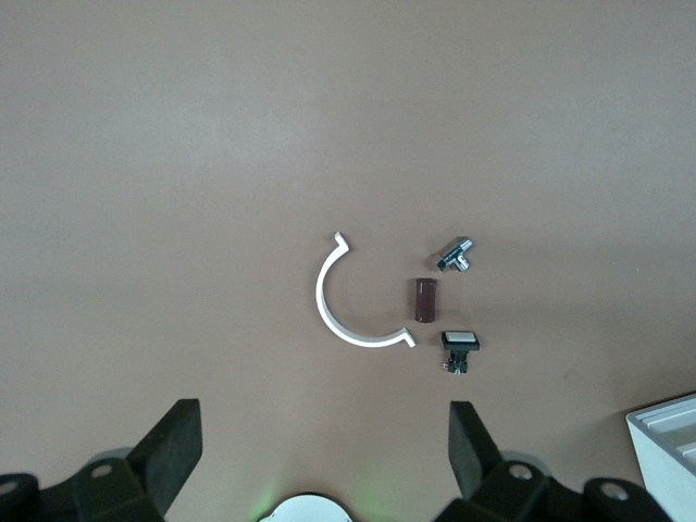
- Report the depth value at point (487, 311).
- 24.7 in.
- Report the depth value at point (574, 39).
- 21.5 in.
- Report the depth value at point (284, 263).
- 24.7 in.
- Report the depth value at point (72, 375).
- 26.8 in.
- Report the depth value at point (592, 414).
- 25.8 in.
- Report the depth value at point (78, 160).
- 23.9 in.
